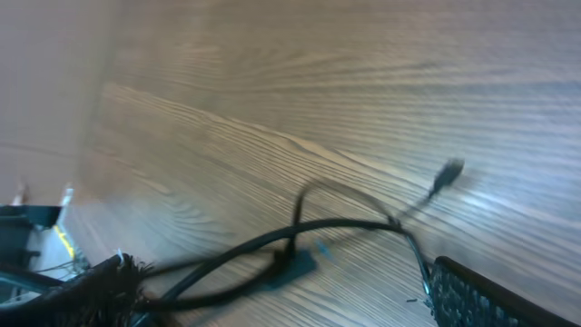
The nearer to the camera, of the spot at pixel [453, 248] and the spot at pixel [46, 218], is the spot at pixel [453, 248].
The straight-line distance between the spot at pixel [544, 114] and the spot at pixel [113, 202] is 77 centimetres.
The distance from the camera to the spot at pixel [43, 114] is 74 centimetres.
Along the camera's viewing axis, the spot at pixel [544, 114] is 25 centimetres out.
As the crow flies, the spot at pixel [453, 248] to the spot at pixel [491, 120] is 13 centimetres.
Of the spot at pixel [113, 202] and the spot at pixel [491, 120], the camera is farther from the spot at pixel [113, 202].
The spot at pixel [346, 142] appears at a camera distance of 36 centimetres.
